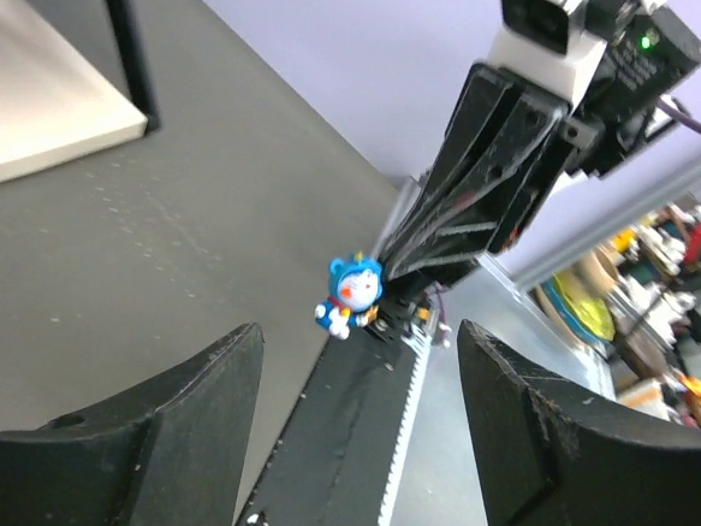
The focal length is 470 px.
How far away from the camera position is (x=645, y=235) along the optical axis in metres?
1.253

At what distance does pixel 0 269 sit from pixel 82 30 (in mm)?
327

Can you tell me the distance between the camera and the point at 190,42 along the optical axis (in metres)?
0.651

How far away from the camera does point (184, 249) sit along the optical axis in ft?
1.465

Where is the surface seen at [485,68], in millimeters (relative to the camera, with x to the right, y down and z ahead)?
(75, -109, 263)

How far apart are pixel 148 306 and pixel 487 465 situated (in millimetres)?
343

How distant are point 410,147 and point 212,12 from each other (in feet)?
1.260

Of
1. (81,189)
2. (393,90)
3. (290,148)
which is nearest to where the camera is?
(81,189)

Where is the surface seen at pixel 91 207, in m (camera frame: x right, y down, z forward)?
(-0.223, -0.048, 0.406)

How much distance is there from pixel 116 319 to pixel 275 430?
15.9 cm

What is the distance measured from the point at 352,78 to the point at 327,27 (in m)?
0.087

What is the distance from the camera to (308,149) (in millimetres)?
699

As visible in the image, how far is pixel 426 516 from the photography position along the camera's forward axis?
448mm

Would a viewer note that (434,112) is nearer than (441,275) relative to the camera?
No

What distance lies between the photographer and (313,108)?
2.564ft

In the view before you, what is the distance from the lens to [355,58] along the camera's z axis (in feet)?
2.508

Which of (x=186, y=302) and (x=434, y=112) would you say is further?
(x=434, y=112)

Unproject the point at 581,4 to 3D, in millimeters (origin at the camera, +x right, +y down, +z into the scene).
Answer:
(106, -119, 215)

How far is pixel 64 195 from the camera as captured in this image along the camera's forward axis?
0.395 meters

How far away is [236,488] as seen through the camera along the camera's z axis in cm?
12.0

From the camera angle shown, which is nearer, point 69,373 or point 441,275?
point 69,373

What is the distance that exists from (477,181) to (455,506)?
37.6 centimetres

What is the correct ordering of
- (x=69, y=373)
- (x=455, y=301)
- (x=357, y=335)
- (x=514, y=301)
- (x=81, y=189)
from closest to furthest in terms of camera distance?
(x=69, y=373) → (x=81, y=189) → (x=357, y=335) → (x=455, y=301) → (x=514, y=301)
